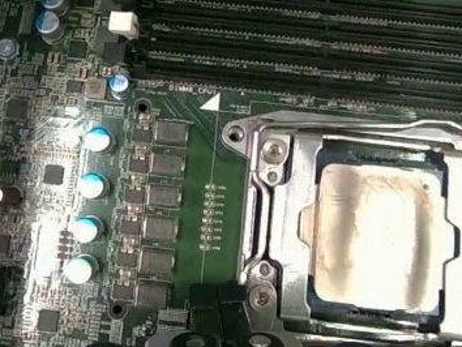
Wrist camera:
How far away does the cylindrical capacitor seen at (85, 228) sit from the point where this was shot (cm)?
16.1 cm
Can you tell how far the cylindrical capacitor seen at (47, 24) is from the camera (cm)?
17.4 cm
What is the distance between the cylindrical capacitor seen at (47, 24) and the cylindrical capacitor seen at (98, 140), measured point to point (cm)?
4.3 cm
